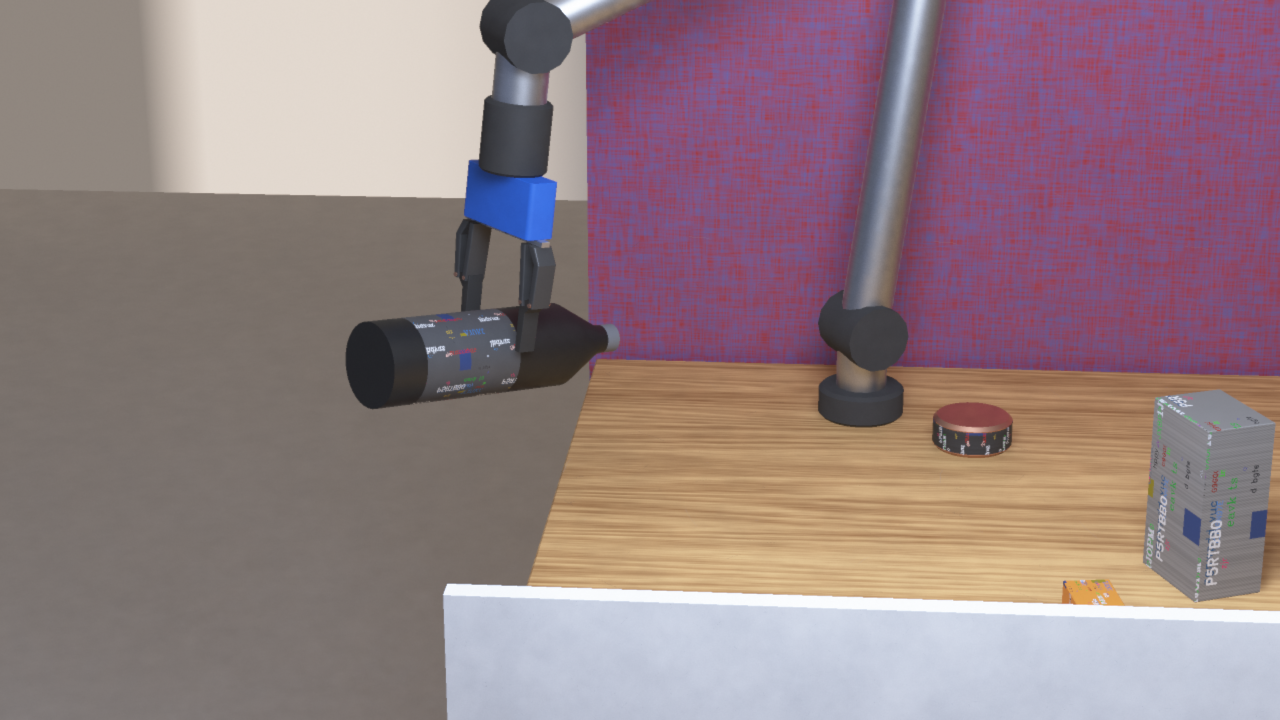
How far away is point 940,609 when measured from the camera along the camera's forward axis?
68.99 inches

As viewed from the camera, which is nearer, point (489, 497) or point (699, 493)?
point (699, 493)

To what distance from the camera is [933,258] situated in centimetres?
273.7

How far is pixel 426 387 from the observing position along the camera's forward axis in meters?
2.330

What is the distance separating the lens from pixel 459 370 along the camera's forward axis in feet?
7.701

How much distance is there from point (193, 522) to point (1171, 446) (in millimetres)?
2853

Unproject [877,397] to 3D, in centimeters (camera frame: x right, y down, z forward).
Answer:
(26.1, 4.1, 256.9)

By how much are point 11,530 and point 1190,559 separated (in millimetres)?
3021

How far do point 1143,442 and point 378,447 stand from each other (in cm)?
273.1

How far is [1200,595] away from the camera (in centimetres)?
215.1

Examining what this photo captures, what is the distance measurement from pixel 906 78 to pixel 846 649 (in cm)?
89.3

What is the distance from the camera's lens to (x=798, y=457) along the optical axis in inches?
98.25

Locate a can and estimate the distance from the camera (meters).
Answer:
(972, 430), 2.479 meters

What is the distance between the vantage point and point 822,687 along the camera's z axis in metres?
1.778

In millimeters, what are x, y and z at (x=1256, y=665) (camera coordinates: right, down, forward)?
(459, 227, 1741)

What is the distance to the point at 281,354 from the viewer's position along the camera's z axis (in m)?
5.605

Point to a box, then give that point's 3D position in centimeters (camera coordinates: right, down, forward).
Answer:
(1208,494), at (51.4, 12.2, 211.8)

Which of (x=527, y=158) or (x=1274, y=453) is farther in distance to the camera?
(x=1274, y=453)

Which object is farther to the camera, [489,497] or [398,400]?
[489,497]
